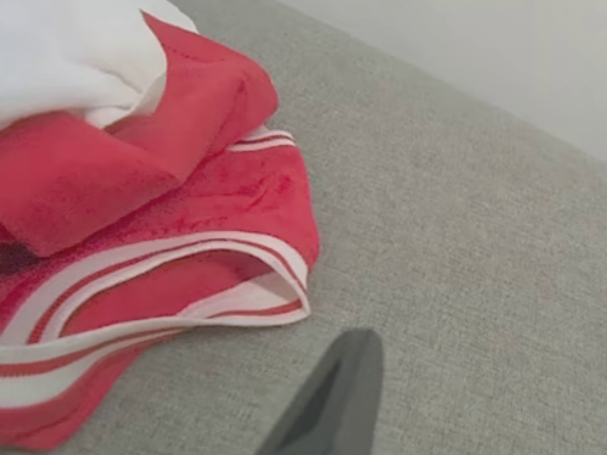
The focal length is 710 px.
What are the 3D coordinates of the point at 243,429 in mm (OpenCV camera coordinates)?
(-16, 56, 208)

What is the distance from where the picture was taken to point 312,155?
0.32m

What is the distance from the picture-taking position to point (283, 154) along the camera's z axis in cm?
28.5

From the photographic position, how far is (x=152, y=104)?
22.6 centimetres

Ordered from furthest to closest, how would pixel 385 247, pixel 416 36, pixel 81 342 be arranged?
pixel 416 36 > pixel 385 247 > pixel 81 342

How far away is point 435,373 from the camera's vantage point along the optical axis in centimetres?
23.5

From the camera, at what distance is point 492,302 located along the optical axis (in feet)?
0.88

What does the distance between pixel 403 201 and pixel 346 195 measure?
0.03m

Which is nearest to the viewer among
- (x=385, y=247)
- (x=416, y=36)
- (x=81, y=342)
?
(x=81, y=342)

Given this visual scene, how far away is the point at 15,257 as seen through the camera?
0.699ft

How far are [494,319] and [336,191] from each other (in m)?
0.08

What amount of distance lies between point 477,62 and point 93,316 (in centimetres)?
49.8

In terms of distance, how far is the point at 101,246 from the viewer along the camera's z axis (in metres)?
0.22

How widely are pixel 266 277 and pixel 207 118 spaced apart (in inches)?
2.13

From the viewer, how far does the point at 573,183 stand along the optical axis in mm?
371

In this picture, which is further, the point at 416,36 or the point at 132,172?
the point at 416,36

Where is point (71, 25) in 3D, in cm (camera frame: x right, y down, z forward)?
(-6.2, -5.6, 22.2)

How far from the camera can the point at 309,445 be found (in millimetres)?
82

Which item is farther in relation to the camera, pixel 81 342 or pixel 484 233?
pixel 484 233

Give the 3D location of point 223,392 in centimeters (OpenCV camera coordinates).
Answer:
(-2.2, 4.7, 21.6)

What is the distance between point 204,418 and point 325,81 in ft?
0.70

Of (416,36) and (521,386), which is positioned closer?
(521,386)

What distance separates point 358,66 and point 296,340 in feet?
0.69
